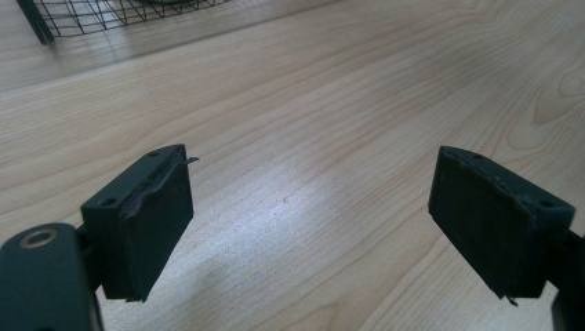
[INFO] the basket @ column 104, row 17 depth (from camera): 20.9 centimeters
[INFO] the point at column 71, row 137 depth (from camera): 15.7 centimeters
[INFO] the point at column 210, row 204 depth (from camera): 15.0 centimeters
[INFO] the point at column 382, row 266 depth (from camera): 14.7 centimeters
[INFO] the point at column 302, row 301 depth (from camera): 13.3 centimeters
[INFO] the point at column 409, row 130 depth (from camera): 20.1 centimeters
